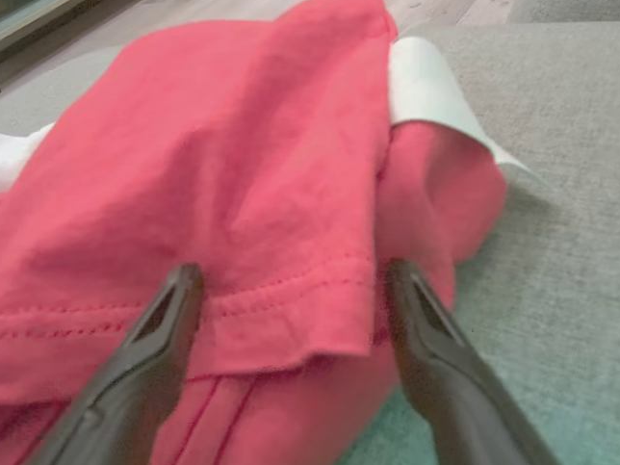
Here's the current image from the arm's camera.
Which of the surface at (499,307) and the surface at (357,234) is the camera farther from?

the surface at (499,307)

Which of the surface at (276,447) and the surface at (430,81) is the camera farther from?

the surface at (430,81)

camera to the surface at (17,237) distance pls
In millimeters, please.

106 mm

Depth estimate for the surface at (436,244), please. In millimeters, please.

110 mm

need distance the surface at (436,244) to the surface at (499,307)
In millimeters, please.

28 mm

How far are the surface at (17,237) and the surface at (276,447) from each other? In millimeters, please.

75 mm

Say the depth of the surface at (246,299). In millimeters, please.

99 mm

Please give distance of the surface at (430,81) from the surface at (357,234). In millimeters, please.

50 mm

